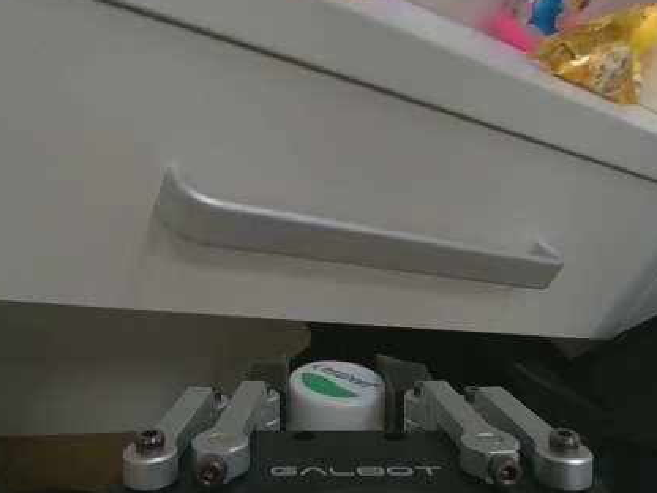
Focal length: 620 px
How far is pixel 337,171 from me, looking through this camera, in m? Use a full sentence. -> Along the camera's viewing axis, pixel 337,171 is 0.27 meters out.
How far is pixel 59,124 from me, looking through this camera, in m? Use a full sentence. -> Along the camera's viewing axis, pixel 59,124 is 0.21 meters out.
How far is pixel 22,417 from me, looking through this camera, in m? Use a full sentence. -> Along the camera's viewing axis, pixel 22,417 is 0.82 meters out.
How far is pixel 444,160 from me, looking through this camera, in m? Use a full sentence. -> Along the camera's viewing axis, pixel 444,160 is 0.29 meters out.
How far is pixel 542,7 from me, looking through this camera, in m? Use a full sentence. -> Along the camera's viewing axis, pixel 542,7 is 0.72 meters out.
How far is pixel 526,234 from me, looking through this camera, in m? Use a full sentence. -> Along the camera's viewing axis, pixel 526,234 is 0.35 meters out.
